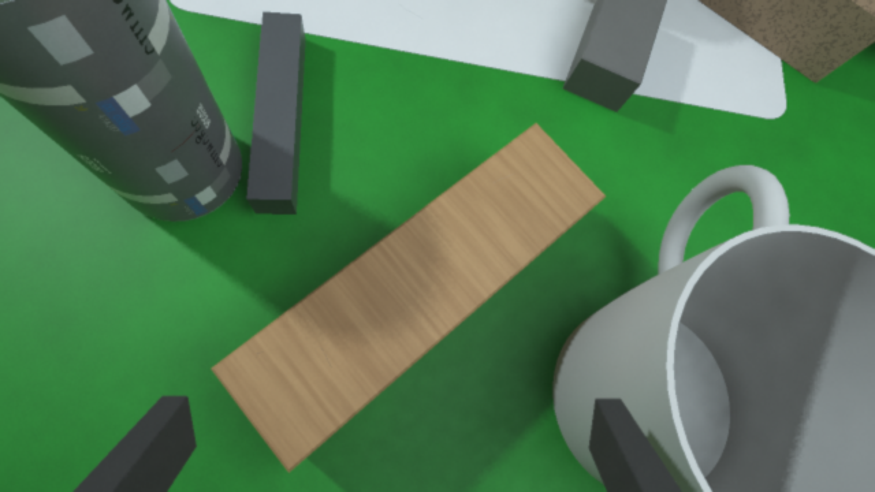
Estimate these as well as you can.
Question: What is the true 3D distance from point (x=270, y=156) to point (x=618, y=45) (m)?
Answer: 0.179

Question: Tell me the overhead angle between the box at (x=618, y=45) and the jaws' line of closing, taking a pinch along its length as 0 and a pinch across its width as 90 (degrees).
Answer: 68

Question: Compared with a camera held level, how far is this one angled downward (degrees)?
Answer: 71

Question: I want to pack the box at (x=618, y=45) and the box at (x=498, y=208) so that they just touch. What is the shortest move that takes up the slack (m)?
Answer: 0.061

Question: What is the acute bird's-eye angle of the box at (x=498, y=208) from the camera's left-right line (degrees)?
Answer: 41

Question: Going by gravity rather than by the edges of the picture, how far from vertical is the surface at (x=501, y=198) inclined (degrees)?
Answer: 90

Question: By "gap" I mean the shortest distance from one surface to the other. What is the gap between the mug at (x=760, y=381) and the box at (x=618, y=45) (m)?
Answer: 0.067

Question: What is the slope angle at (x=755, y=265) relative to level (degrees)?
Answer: 88

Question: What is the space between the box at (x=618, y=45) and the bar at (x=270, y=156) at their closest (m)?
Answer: 0.137

